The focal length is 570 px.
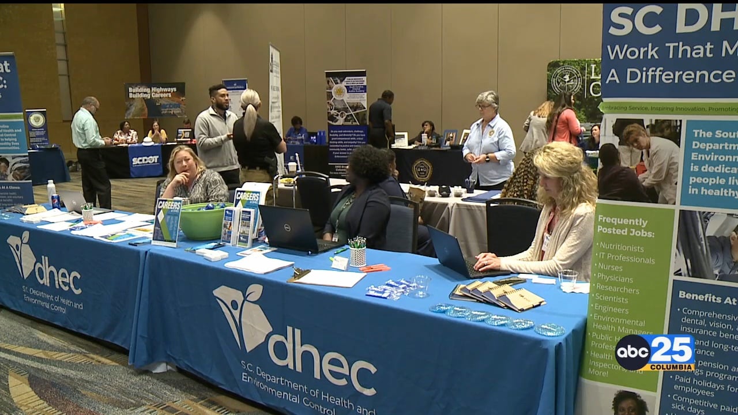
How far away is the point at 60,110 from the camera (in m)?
13.3

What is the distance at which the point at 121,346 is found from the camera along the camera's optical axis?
3.21 metres

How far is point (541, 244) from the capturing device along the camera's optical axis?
2.60 metres

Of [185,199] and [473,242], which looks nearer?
[185,199]

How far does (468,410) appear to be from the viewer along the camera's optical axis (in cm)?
189

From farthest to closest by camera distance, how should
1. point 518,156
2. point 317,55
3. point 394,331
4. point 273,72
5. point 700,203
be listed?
point 317,55
point 518,156
point 273,72
point 394,331
point 700,203

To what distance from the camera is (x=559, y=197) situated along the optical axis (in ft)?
8.06

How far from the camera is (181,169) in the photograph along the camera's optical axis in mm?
3641

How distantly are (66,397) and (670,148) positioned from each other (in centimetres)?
283

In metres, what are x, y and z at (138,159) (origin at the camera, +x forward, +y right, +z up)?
(11.22, -4.51, 0.94)

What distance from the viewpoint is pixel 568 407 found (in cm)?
177

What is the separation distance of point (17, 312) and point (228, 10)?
10385 millimetres

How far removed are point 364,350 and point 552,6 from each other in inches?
326

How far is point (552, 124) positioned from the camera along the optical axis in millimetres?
5715

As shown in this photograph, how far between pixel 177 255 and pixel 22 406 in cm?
101

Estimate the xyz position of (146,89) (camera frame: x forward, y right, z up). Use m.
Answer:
(12.54, -4.85, 2.59)

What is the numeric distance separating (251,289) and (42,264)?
72.3 inches

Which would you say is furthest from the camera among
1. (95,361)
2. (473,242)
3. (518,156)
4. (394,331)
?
(518,156)

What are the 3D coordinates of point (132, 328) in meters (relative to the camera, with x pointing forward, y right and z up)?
(2.97, -1.22, -0.63)

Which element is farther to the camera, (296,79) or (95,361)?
(296,79)

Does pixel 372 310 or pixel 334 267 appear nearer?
pixel 372 310

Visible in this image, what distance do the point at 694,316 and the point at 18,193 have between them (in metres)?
4.80

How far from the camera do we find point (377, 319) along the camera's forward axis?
6.80ft
